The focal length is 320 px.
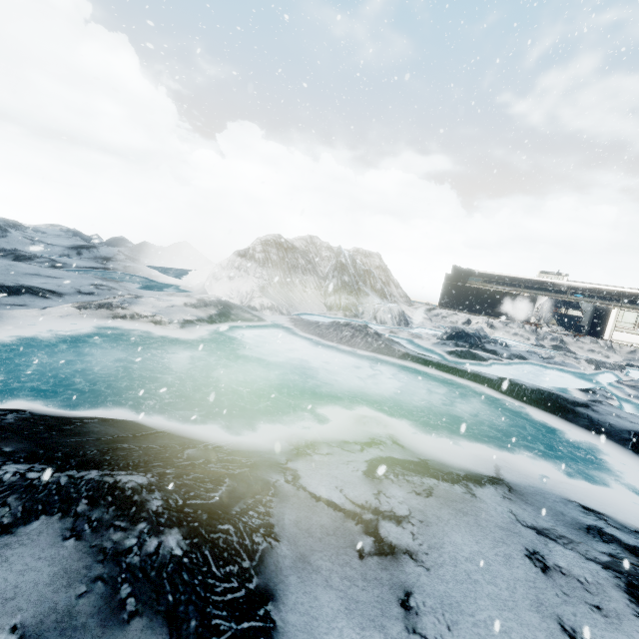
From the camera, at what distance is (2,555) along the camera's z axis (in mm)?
2393

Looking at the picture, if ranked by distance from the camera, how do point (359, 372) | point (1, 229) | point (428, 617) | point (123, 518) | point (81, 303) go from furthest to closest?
point (1, 229)
point (81, 303)
point (359, 372)
point (428, 617)
point (123, 518)

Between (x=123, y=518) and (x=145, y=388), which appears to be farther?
(x=145, y=388)

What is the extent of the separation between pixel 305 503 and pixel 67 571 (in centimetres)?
248

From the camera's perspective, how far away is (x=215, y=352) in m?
10.9

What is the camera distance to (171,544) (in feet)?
9.11

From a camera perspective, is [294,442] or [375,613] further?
[294,442]

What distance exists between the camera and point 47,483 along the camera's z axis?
294 centimetres

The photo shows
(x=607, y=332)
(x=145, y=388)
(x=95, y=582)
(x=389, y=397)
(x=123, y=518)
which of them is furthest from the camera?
(x=607, y=332)

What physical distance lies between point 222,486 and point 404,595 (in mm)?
2222

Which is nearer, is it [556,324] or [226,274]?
[226,274]

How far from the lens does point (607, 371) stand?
61.2 feet

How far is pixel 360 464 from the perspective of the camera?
5145 mm

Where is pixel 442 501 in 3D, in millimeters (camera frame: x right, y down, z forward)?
(1711, 2529, 4434)

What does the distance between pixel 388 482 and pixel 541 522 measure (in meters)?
2.11

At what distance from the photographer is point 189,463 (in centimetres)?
392

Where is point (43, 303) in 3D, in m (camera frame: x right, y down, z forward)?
(-10.41, -0.62, 12.05)

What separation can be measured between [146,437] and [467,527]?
4.74 m

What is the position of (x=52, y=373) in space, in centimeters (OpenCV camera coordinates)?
(-636, 130, 761)

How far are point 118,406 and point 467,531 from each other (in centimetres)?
651

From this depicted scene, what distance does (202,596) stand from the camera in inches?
101

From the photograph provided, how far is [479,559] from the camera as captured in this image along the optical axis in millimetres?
3654

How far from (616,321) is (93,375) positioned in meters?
35.2
